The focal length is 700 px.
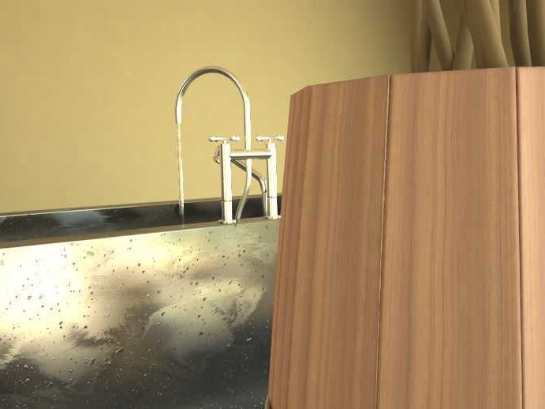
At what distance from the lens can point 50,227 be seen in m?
2.66

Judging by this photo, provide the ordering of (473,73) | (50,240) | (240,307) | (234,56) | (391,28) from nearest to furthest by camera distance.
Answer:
(473,73) < (50,240) < (240,307) < (234,56) < (391,28)

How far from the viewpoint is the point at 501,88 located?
0.25m

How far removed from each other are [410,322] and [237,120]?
5.81m

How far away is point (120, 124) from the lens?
538 centimetres

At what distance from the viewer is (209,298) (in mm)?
1948

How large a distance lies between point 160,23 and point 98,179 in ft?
4.37

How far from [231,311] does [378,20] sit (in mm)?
5570

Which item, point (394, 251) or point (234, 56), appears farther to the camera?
point (234, 56)

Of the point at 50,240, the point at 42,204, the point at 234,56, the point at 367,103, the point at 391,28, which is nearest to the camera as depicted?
the point at 367,103

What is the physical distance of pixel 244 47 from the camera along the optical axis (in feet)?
19.8

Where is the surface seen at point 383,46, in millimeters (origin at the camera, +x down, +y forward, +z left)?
(-1604, 7048, -1129)

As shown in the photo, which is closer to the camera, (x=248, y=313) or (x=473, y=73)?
(x=473, y=73)

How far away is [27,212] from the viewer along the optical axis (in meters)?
2.65

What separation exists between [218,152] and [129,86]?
3.41m

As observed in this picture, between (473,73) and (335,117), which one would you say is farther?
(335,117)

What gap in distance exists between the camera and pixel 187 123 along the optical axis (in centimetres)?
573

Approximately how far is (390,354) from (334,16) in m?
6.65

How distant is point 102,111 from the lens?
5.29 meters

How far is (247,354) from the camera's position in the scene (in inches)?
80.0

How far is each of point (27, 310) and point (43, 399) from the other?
22 centimetres

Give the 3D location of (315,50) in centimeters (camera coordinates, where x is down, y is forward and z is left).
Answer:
(-144, 651, -40)

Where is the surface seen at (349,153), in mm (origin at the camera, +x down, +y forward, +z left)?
(-21, 284, -31)
